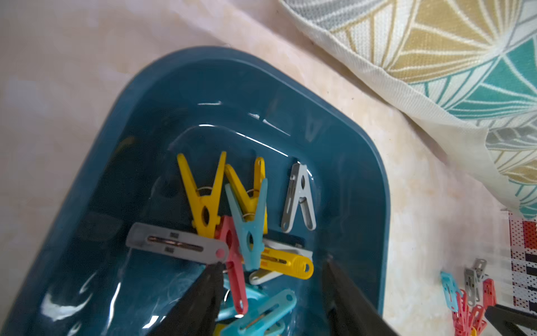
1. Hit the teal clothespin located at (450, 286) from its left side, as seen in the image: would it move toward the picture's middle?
No.
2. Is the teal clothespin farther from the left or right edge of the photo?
Left.
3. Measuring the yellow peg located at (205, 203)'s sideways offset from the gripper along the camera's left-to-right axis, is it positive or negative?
Negative.
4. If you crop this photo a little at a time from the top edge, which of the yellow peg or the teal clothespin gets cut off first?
The yellow peg.
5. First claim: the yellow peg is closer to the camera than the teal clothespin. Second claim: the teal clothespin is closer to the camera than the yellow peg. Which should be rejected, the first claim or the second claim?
The second claim.
